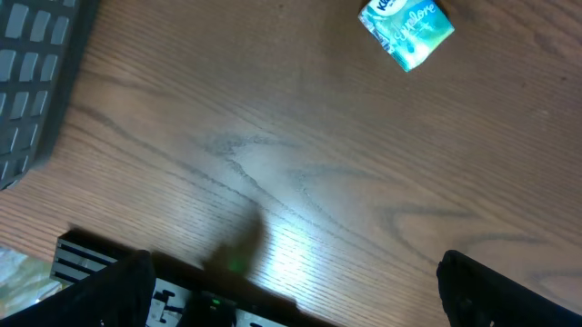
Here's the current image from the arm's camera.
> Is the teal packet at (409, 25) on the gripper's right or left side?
right
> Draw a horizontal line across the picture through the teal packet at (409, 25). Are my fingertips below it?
yes
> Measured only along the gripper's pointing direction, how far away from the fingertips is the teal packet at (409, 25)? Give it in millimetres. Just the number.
226
